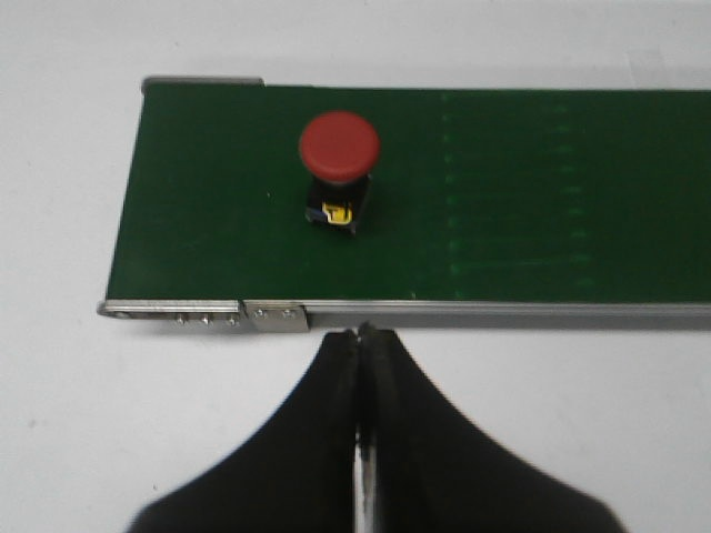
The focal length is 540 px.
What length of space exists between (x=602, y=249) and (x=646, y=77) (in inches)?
8.19

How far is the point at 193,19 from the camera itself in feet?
1.525

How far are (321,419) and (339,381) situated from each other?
0.016 meters

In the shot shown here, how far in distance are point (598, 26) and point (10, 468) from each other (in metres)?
0.543

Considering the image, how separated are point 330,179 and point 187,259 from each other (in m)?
0.108

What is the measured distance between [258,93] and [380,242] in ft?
0.422

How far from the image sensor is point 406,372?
9.8 cm

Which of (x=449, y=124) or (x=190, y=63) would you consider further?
(x=190, y=63)

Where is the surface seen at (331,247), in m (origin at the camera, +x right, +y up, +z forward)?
(-0.015, -0.003, 0.319)

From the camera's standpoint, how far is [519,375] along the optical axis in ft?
1.184

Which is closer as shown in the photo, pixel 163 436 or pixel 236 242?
pixel 236 242

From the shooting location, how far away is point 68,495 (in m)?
0.329

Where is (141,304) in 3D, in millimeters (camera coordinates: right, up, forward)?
(-118, -35, 302)

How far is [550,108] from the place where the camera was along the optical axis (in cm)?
35.2

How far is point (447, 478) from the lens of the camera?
0.063 metres

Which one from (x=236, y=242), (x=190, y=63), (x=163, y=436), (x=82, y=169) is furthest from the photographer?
(x=190, y=63)

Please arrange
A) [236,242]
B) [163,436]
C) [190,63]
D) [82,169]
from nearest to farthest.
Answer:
1. [236,242]
2. [163,436]
3. [82,169]
4. [190,63]

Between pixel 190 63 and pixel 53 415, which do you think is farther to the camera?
pixel 190 63

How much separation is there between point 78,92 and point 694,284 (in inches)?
17.82

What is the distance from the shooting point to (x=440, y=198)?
1.088ft

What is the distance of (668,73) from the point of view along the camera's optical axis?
0.449 m

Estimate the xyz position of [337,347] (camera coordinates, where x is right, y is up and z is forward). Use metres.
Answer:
(-0.004, -0.022, 0.114)

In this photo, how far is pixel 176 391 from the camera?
35.4 cm
